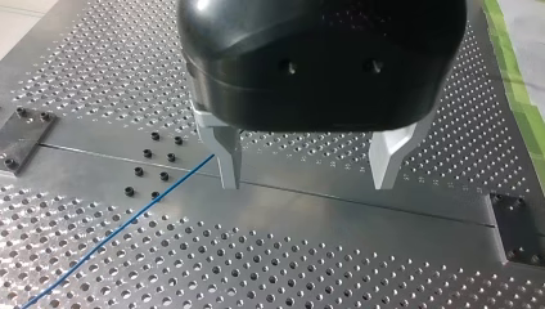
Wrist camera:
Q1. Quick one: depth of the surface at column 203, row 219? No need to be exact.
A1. 44 centimeters

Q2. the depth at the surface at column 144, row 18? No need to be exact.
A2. 67 centimeters

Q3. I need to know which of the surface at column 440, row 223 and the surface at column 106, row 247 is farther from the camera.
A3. The surface at column 440, row 223

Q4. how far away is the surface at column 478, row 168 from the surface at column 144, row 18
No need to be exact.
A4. 58 centimeters

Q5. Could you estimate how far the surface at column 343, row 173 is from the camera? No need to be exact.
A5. 51 centimeters

